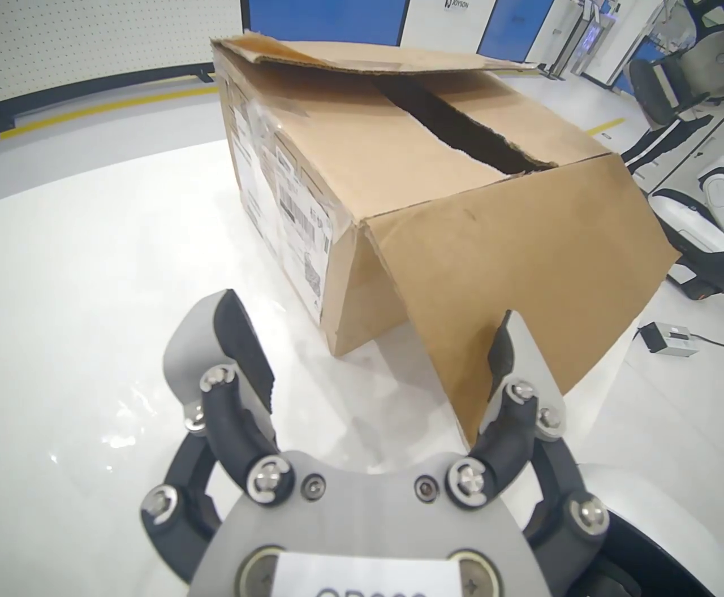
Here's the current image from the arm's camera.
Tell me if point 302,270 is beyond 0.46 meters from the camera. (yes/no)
no
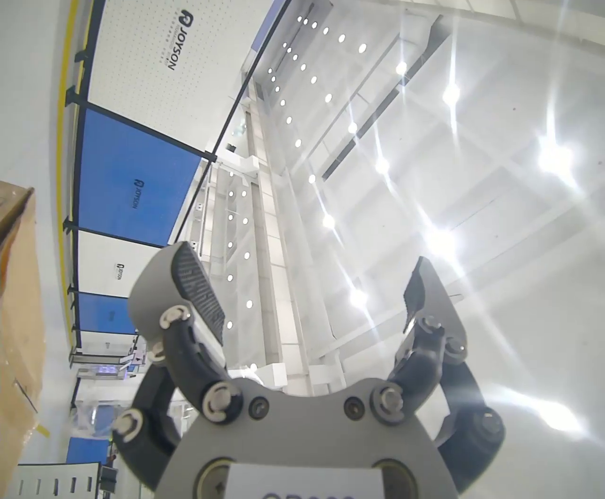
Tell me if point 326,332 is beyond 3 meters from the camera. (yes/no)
yes
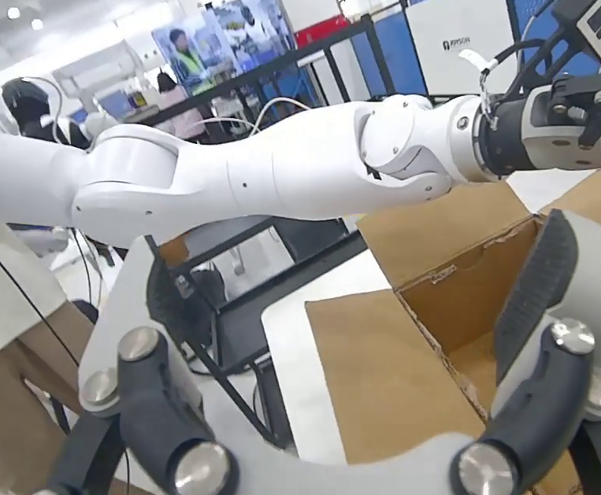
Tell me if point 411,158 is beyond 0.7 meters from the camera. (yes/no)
no
